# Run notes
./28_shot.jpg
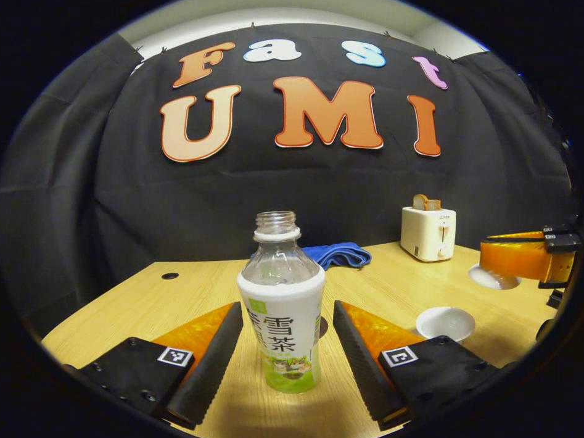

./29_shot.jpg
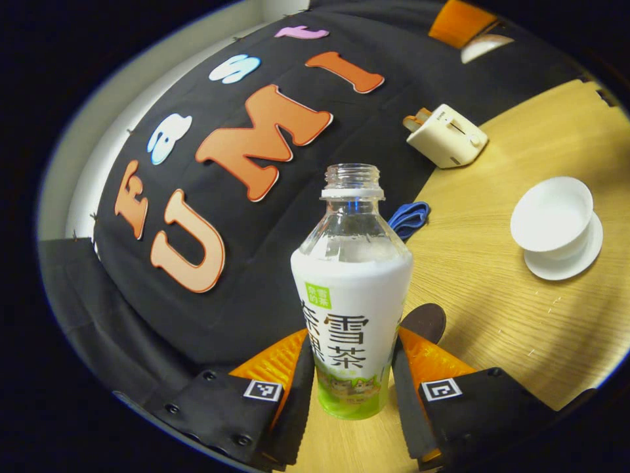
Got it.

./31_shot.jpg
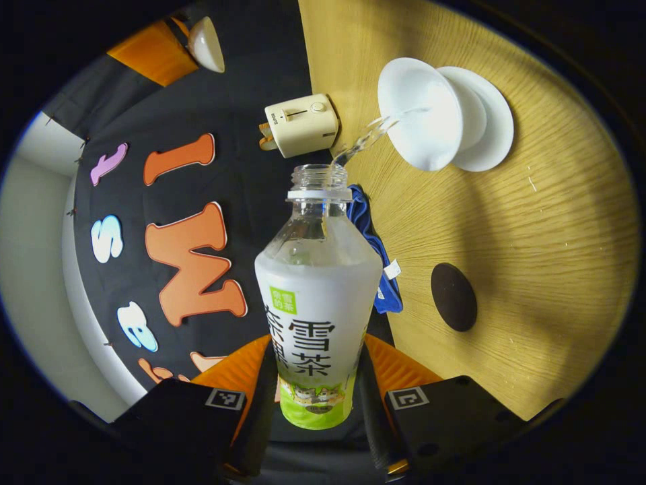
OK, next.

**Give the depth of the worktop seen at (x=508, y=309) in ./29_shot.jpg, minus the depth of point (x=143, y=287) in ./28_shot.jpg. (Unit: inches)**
-9.5 inches

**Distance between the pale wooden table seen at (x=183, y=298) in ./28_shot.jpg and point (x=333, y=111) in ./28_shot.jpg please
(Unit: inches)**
27.8 inches

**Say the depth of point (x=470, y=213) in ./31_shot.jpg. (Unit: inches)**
6.1 inches

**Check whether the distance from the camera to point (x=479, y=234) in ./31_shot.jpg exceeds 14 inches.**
no

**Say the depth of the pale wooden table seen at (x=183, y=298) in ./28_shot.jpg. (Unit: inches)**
13.4 inches

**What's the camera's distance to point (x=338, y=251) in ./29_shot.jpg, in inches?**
3.1 inches

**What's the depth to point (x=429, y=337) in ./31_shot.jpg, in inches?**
11.6 inches

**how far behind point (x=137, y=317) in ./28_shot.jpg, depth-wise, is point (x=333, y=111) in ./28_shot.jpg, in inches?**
11.6 inches

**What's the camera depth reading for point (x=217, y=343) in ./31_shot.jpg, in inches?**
19.8 inches

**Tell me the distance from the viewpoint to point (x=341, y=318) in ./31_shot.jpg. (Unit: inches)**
3.1 inches

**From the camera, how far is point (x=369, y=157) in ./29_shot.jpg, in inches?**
21.6 inches

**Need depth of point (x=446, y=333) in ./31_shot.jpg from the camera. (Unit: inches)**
9.5 inches

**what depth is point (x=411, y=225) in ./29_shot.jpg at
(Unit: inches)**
17.2 inches

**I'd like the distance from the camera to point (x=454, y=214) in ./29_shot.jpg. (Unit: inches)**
12.9 inches

